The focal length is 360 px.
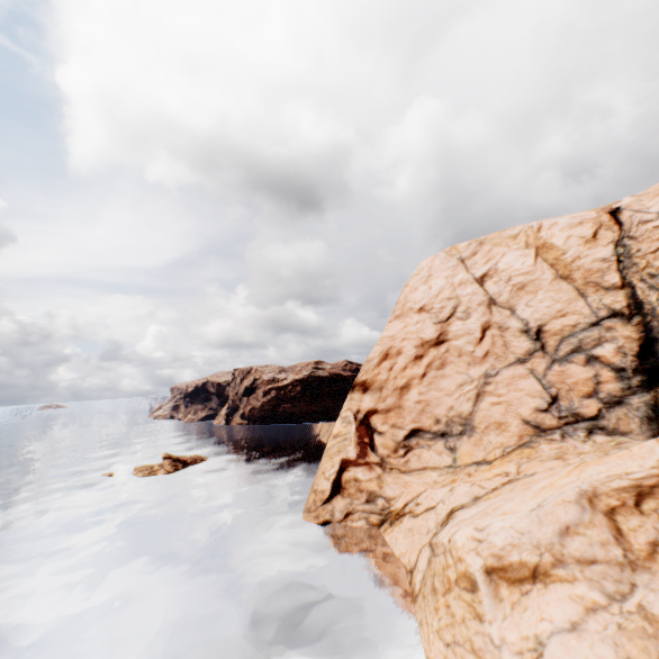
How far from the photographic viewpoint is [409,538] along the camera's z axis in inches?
918

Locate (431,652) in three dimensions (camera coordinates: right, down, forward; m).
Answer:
(4.16, 13.23, 14.27)

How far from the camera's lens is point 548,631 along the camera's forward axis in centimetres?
1067

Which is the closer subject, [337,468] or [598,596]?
[598,596]

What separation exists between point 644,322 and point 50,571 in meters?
45.9

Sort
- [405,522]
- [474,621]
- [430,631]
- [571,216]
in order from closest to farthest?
1. [474,621]
2. [430,631]
3. [405,522]
4. [571,216]

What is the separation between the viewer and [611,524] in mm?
12618

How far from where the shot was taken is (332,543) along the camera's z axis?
2523 cm

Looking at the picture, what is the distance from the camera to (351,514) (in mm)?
28818

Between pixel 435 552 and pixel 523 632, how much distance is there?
7.07 m

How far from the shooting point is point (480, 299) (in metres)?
39.1

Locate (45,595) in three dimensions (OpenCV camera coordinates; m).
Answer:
(-16.77, 15.80, 21.23)

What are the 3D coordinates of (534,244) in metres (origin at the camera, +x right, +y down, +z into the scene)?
(21.05, -8.58, 36.66)

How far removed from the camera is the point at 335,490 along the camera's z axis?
30.3 metres

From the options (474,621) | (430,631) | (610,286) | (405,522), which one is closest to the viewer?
(474,621)

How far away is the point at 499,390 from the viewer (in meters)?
32.6

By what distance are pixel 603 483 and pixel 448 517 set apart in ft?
30.1

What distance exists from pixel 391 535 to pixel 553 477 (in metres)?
12.4

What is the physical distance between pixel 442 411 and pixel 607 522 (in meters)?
23.0

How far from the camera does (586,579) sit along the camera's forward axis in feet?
37.4

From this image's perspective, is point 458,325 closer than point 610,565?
No

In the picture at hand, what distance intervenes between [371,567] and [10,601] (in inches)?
835

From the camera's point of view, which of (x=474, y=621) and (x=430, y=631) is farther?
(x=430, y=631)
